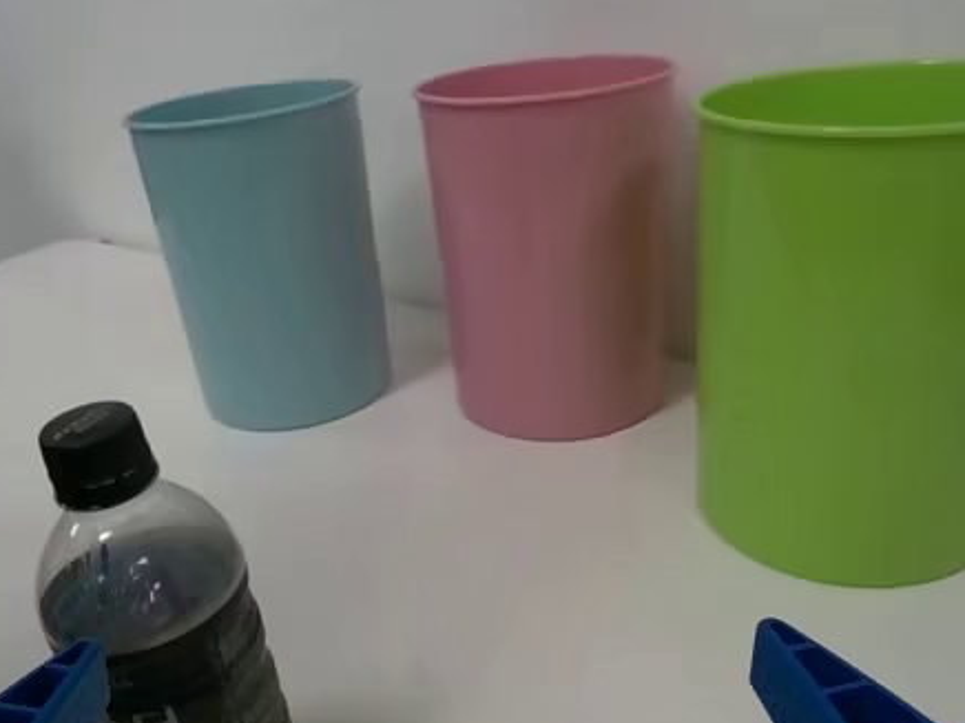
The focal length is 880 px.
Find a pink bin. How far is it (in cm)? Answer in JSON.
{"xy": [550, 213], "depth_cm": 50.0}
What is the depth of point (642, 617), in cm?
41.9
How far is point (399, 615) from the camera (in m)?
0.44
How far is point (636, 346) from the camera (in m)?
0.56
